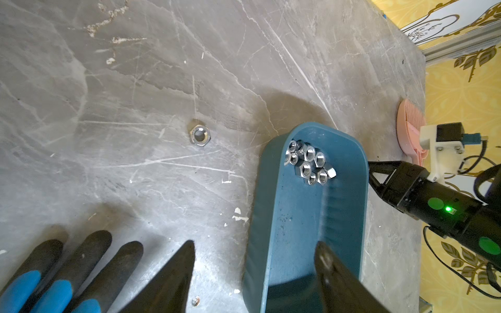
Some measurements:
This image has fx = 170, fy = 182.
Operator: Along the tool's pointing axis, how far past the tip is the small nut at pixel x=331, y=172 (cm)? Tell me briefly.
Robot: 17.6 cm from the fingertips.
Operator: How far is the fingertip position from the shallow teal plastic storage box at pixel x=301, y=214 (cm)? Answer in a sentence.
Robot: That's about 20.2 cm.
Operator: quick check: the small nut at pixel x=331, y=172 left or right of the tool tip
Answer in a sentence.
Robot: For the small nut at pixel x=331, y=172, it's right.
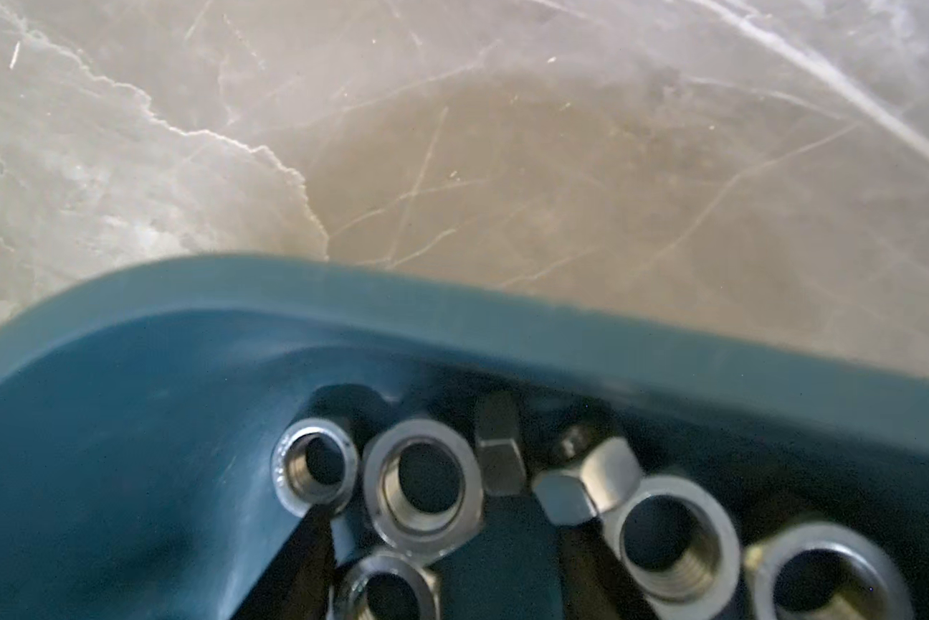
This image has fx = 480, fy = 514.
Operator: How far is the fingertip position from the small nut at pixel x=576, y=490 (cm)? Answer in a sentence.
Robot: That's about 2.9 cm.
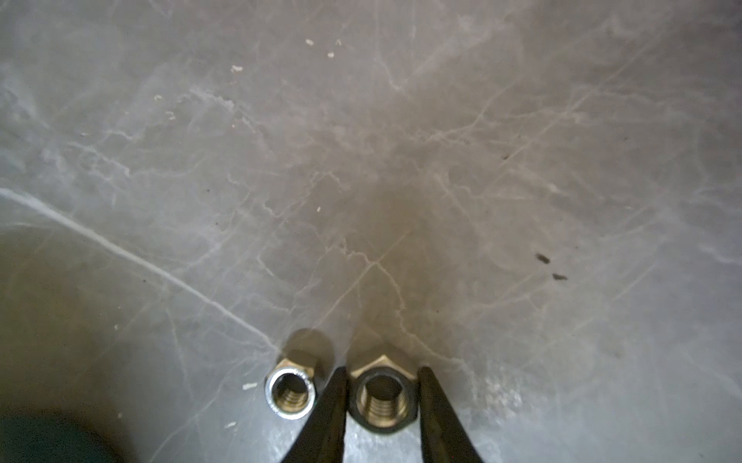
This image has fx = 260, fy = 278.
Operator: How far is the fingertip position from the nut at pixel x=290, y=381 (cm)? Answer in a sentence.
Robot: That's about 3.4 cm.
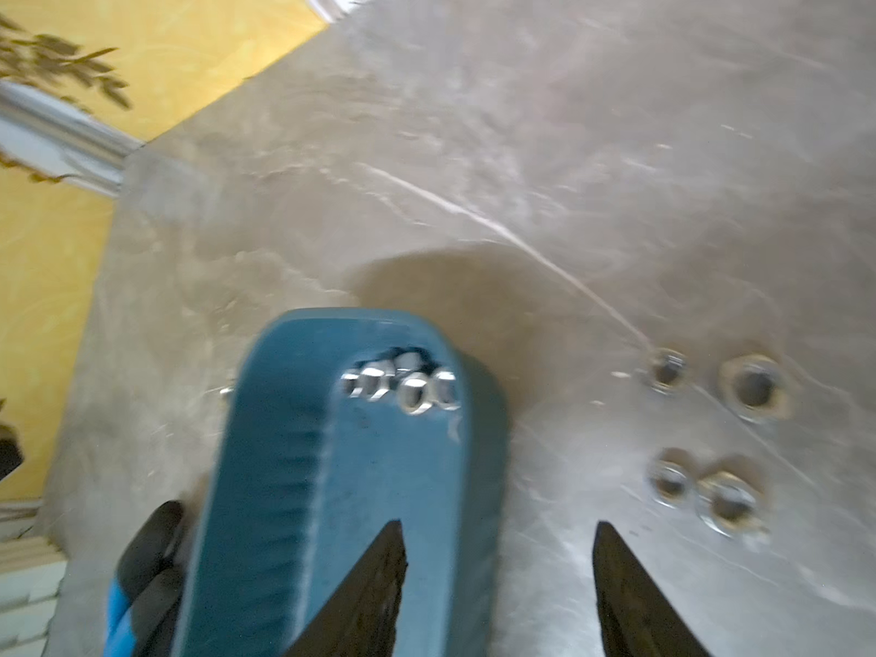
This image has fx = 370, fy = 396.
Operator: How far is the fingertip position from the small nut at pixel x=730, y=500 (cm)? Answer in a sentence.
Robot: That's about 11.7 cm.
